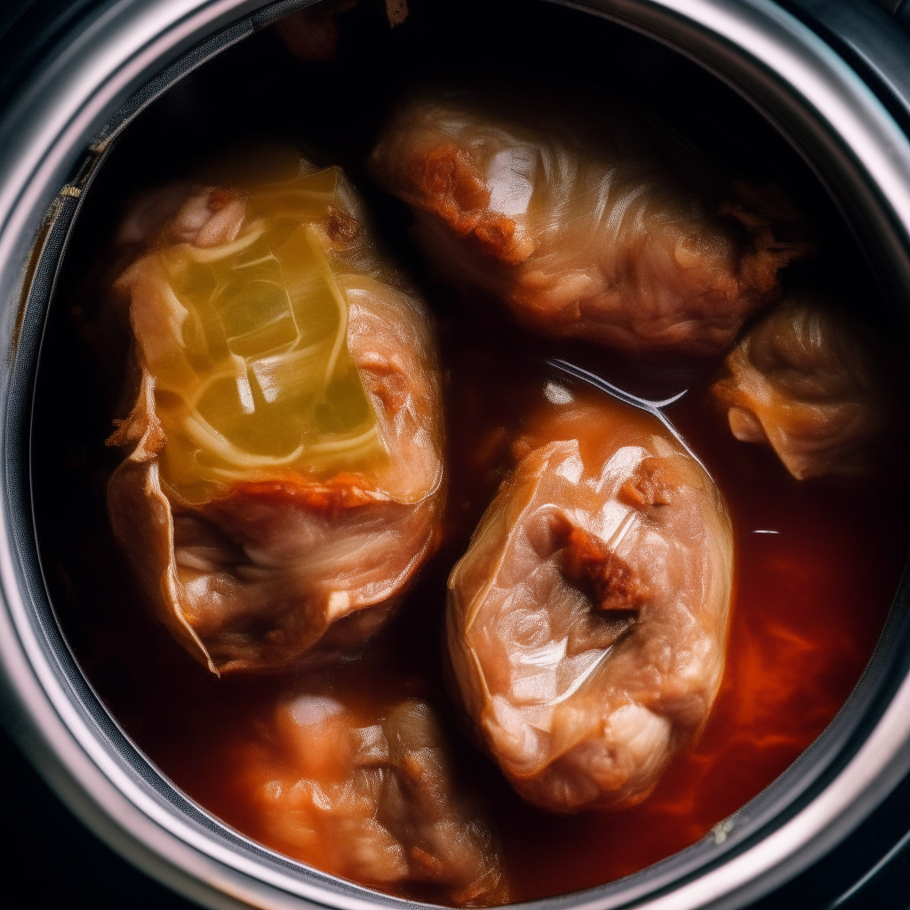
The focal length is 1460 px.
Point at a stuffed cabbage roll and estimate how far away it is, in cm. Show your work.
Pixel: (275, 425)
Edge pixels: (268, 185), (283, 666)
Span in pixels = √((283 − 268)² + (666 − 185)²) = 481 px
Real span ≈ 11.5 cm
Distance = focal length × real span / span in pixels = 1460 × 11.5 / 481 = 34.9 cm
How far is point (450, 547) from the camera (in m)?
0.377
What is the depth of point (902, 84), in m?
0.328
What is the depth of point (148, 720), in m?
0.367
